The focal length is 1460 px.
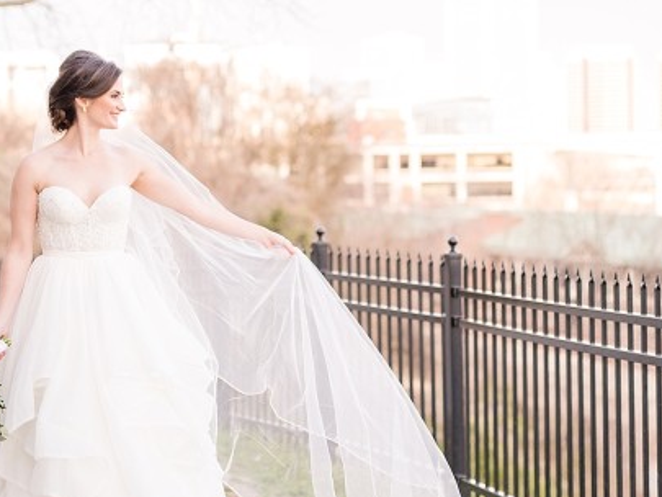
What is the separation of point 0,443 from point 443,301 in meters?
3.19

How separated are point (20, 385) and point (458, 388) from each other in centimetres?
319

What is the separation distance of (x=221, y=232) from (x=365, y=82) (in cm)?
4460

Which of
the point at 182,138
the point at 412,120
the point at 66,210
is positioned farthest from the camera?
the point at 412,120

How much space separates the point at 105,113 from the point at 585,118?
181 feet

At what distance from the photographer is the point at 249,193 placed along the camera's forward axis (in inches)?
1655

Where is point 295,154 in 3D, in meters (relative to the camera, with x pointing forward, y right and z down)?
(44.03, -1.08, -2.83)

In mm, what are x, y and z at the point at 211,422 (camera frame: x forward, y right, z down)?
(5858, -472, 692)

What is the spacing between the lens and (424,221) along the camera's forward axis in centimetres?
4746

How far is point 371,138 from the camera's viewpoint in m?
47.7

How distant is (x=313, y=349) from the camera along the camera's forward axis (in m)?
5.98

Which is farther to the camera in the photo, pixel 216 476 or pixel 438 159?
pixel 438 159

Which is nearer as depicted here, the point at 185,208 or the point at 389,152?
the point at 185,208

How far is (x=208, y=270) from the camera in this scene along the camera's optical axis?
20.7 ft

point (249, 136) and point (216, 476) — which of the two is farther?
point (249, 136)

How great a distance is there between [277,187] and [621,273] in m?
10.4

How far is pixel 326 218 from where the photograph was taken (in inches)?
1745

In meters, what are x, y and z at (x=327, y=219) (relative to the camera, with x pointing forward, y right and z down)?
(44.21, -0.09, -0.87)

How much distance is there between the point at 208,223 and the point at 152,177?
302 millimetres

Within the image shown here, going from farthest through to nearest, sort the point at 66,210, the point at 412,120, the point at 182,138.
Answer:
the point at 412,120, the point at 182,138, the point at 66,210

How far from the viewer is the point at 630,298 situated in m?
6.23

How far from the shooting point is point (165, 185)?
575 cm

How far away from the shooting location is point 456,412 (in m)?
7.95
